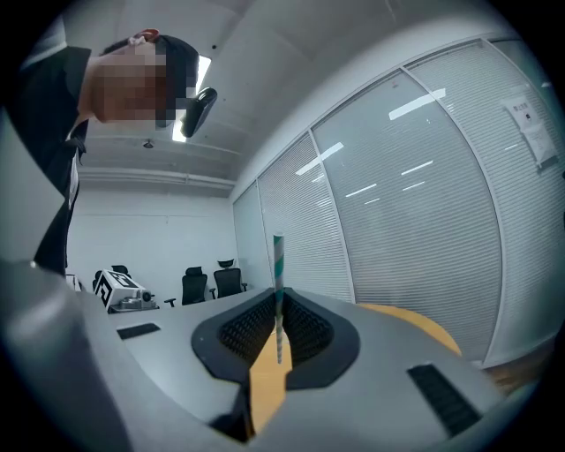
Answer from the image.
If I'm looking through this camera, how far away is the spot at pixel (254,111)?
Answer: 198.0 centimeters.
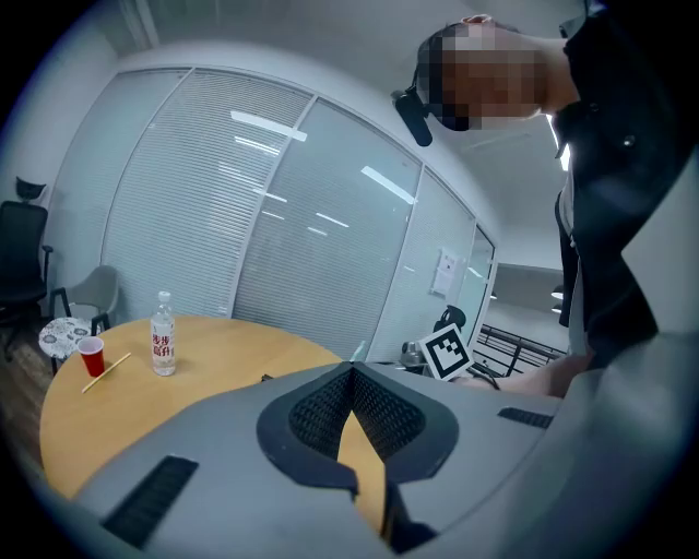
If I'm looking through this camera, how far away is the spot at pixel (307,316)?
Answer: 110.4 centimeters.
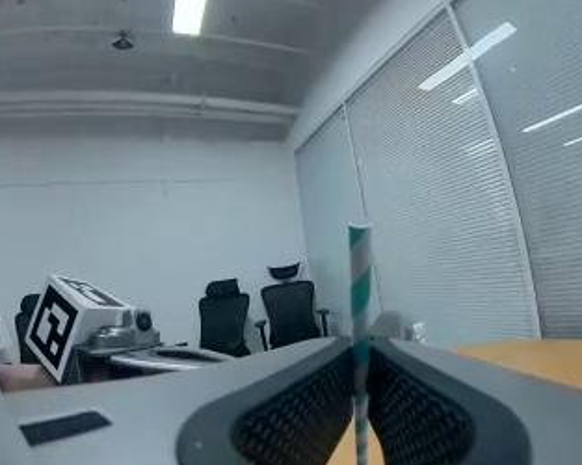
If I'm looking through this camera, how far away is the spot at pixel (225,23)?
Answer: 263.0 centimeters.
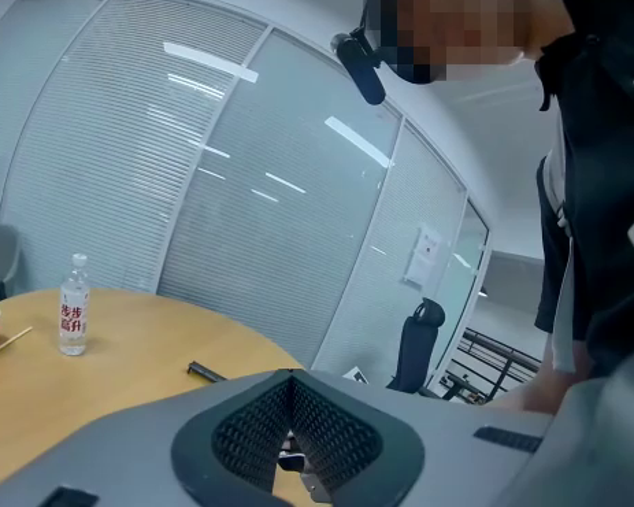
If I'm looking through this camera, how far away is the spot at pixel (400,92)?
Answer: 140.4 centimeters.
